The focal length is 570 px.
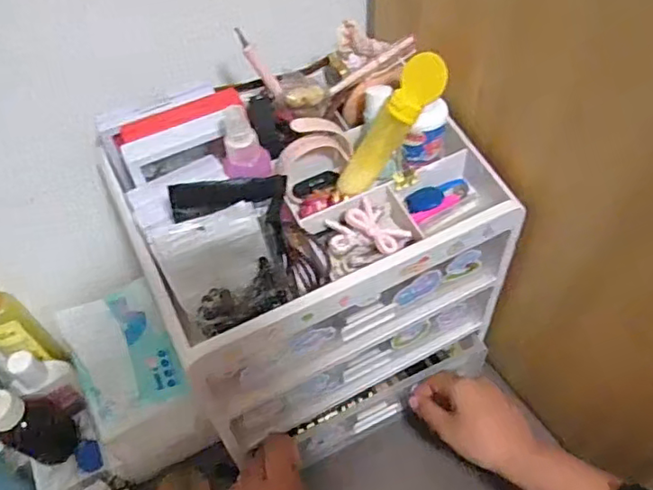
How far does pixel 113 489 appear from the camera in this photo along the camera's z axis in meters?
0.55

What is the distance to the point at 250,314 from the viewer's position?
390 millimetres

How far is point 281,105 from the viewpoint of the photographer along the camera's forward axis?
0.44 meters

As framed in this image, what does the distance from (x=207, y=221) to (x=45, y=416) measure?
0.33 m

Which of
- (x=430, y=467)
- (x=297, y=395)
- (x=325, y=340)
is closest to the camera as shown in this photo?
(x=325, y=340)

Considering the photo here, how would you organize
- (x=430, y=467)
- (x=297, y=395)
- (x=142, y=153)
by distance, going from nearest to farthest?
(x=142, y=153)
(x=297, y=395)
(x=430, y=467)

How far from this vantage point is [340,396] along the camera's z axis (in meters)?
0.54

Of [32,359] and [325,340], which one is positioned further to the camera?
[32,359]

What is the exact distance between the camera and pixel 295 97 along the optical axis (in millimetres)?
444

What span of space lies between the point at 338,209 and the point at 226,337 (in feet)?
0.43

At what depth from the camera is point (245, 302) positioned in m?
0.39

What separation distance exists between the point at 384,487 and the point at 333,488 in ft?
0.17

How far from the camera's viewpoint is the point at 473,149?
455 millimetres

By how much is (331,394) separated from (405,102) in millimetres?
271

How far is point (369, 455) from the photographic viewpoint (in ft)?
1.92

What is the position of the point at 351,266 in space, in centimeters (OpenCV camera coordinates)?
(1.9, 1.6, 42.2)

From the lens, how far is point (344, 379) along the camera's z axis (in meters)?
0.52

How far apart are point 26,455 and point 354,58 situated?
0.47 meters

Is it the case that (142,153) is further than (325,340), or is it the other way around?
(325,340)

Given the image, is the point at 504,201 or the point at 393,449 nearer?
the point at 504,201

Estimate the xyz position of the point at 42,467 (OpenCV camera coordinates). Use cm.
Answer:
(-27.1, 21.2, 54.9)

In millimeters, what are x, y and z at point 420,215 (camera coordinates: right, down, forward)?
(73, -23, 445)

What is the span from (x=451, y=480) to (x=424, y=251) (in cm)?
27.0
